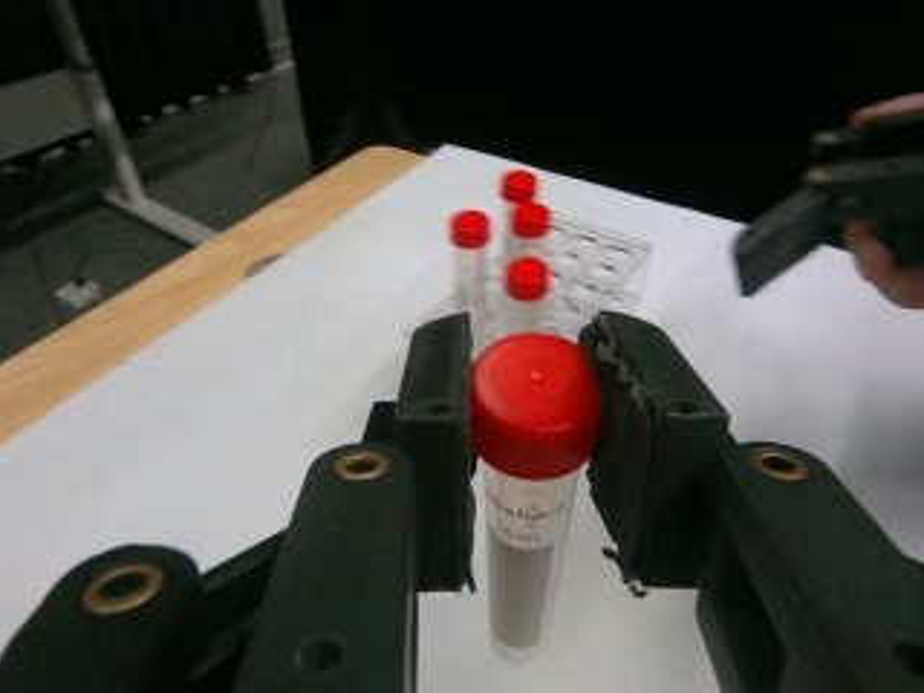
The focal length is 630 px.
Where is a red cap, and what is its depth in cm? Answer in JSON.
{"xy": [535, 411], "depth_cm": 8.3}
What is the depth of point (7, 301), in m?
1.47
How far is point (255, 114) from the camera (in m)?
2.27
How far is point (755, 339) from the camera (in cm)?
44.0
